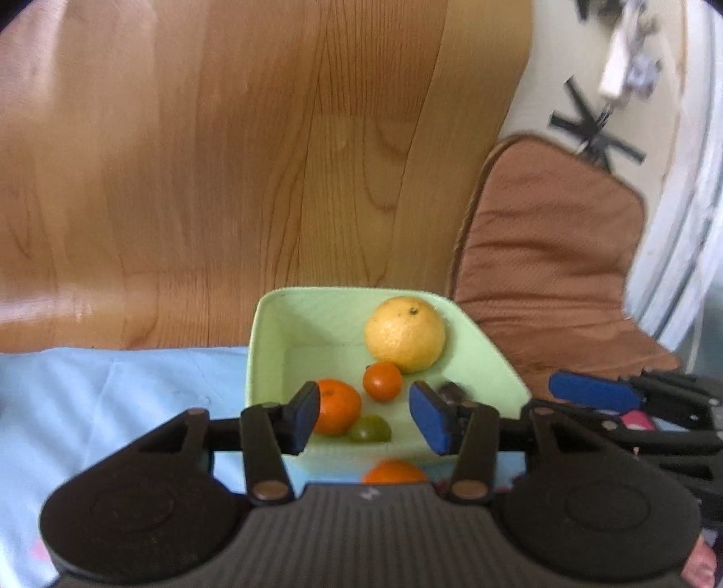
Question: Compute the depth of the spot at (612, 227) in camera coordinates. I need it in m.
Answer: 0.370

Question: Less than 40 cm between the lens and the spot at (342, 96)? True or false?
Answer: true

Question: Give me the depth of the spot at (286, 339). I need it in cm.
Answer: 28.1

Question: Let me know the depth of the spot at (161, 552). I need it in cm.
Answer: 3.7

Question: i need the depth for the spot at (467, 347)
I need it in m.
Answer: 0.265

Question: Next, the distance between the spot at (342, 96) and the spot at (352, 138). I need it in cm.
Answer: 3.7

